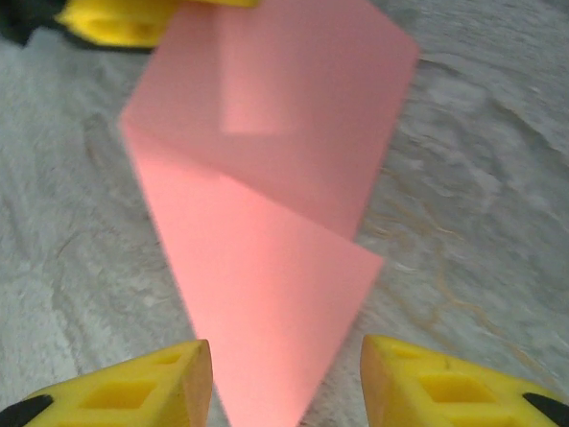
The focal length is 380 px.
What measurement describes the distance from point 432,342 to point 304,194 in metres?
0.07

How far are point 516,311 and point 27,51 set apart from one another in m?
0.32

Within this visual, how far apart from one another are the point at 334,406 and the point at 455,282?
2.57 inches

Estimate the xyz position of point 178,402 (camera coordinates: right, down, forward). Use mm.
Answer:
(-20, 35, 69)

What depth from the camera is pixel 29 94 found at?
0.23 m

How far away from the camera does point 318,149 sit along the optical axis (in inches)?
5.90

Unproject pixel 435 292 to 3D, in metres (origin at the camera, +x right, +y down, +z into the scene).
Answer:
(0.058, 0.030, 0.143)

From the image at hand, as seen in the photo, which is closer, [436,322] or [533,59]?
[436,322]

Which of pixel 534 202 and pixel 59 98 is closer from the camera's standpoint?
pixel 534 202

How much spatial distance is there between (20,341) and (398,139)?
20.3cm

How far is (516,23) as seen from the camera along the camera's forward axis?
6.66 inches

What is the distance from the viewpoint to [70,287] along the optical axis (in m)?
0.18

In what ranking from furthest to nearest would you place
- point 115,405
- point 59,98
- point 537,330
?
point 59,98 → point 537,330 → point 115,405

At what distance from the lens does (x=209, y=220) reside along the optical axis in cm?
13.1

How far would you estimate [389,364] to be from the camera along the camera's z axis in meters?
0.07

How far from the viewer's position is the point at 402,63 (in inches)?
6.75

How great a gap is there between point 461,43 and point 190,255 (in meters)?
0.15

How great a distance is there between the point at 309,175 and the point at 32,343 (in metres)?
0.16

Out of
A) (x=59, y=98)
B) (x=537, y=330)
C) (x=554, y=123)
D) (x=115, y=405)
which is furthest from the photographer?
(x=59, y=98)

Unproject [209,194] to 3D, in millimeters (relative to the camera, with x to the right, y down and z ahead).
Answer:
(-26, -7, 132)

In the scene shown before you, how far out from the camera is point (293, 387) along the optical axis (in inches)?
5.19

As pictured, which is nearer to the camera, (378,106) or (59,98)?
(378,106)

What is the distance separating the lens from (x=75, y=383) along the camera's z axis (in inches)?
2.73
